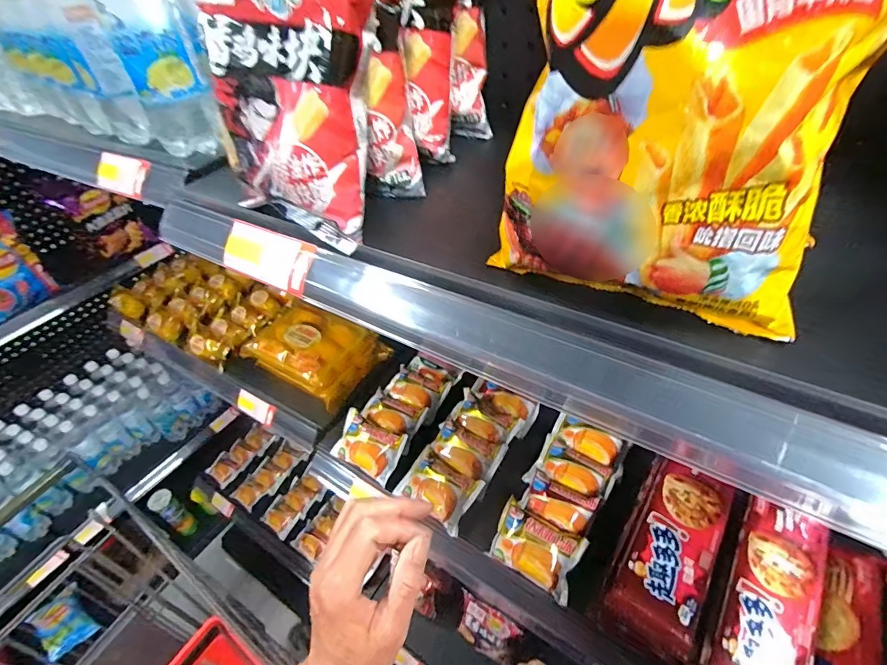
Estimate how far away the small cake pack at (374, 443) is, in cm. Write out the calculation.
Endpoints: (341, 433), (398, 462)
True span ≈ 9.5 cm
Apparent span = sqrt((398 - 341)^2 + (462 - 433)^2) = 64 px
Focal length ≈ 440 px
Distance = focal length * true span / apparent span = 440 * 9.5 / 64 = 65.3 cm
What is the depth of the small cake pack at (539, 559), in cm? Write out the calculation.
Endpoints: (498, 521), (577, 564)
True span ≈ 10.6 cm
Apparent span = sqrt((577 - 498)^2 + (564 - 521)^2) = 90 px
Distance = focal length * true span / apparent span = 440 * 10.6 / 90 = 51.8 cm
